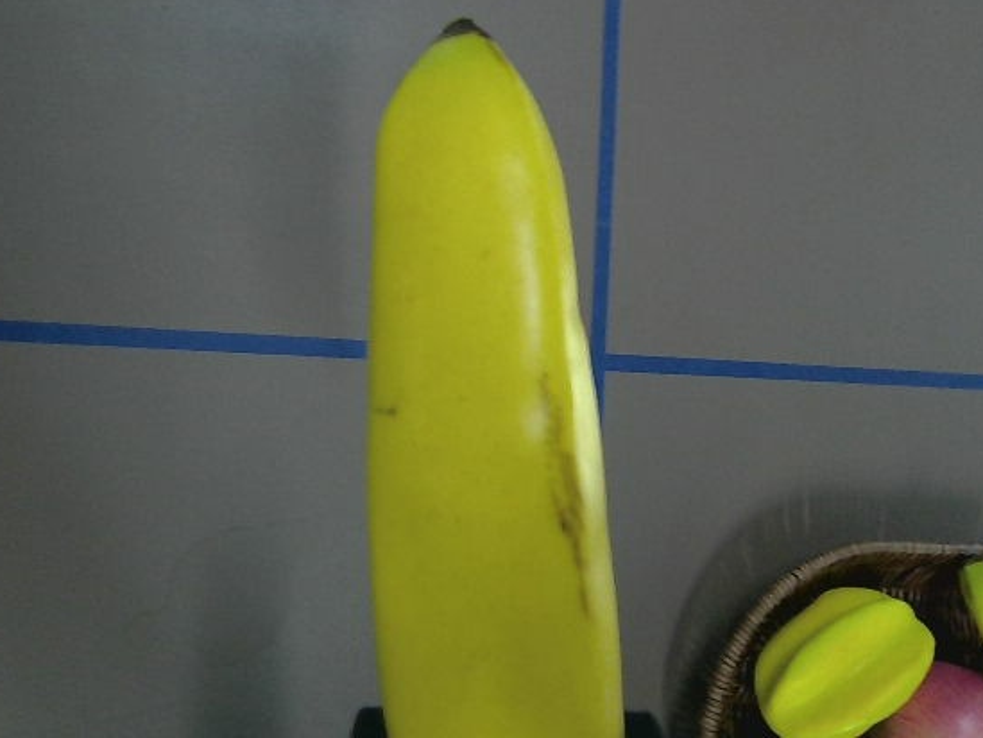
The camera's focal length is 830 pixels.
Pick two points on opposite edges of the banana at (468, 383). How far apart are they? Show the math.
Real size ≈ 3.6 cm
Edges: (370, 391), (590, 375)
Size in the image = √((590 − 370)² + (391 − 375)²) = 221 px
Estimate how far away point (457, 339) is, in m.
0.127
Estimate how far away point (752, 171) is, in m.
0.505
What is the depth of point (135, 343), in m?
0.408
